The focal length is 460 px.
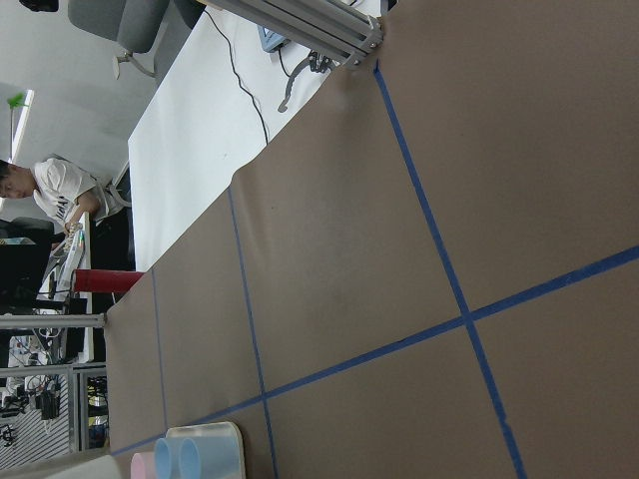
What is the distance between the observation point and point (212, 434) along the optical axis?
0.835 meters

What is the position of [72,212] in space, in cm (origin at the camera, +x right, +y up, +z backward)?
(-128.3, 13.4, -238.4)

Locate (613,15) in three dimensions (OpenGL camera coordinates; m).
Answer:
(0.254, 0.193, -0.398)

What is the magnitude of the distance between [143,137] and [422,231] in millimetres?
1352

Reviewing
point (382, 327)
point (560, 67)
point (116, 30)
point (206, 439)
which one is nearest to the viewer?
point (560, 67)

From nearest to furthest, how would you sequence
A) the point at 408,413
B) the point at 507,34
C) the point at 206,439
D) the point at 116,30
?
the point at 507,34 < the point at 408,413 < the point at 206,439 < the point at 116,30

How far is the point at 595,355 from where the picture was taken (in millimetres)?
385

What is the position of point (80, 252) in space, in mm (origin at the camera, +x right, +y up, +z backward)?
(-1076, -67, -2067)

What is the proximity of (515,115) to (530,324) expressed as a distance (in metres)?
0.205

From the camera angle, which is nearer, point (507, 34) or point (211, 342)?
point (507, 34)

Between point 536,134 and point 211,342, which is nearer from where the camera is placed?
point 536,134

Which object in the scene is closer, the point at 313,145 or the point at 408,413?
the point at 408,413

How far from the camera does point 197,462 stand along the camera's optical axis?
30.00 inches

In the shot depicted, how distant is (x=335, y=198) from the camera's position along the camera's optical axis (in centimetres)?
65.1

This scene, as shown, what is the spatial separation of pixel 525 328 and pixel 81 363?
1904 mm

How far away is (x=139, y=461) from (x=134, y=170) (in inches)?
41.80

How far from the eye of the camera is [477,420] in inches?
18.11

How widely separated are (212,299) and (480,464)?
23.33 inches

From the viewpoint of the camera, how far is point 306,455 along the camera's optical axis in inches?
25.62

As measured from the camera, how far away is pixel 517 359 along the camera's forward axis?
1.427ft

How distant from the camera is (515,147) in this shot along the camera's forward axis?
456 mm

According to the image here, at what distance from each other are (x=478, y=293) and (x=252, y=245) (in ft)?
1.448

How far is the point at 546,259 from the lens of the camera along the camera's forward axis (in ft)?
1.388
